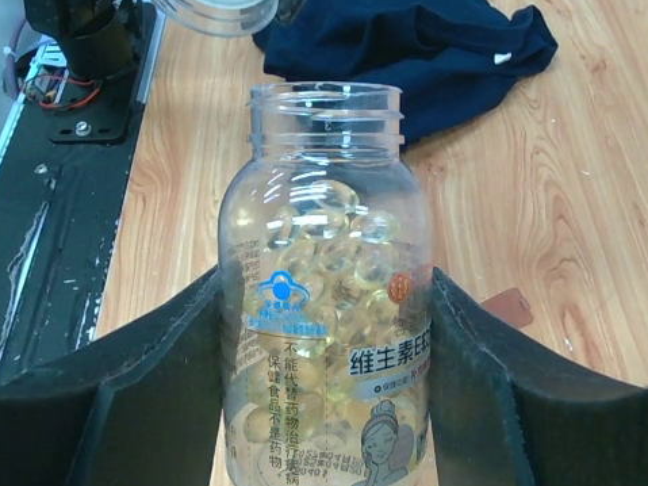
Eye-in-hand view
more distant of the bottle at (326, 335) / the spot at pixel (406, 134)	the spot at pixel (406, 134)
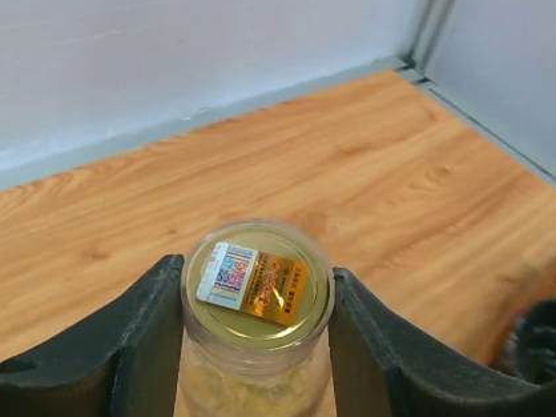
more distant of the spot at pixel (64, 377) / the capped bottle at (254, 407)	the capped bottle at (254, 407)
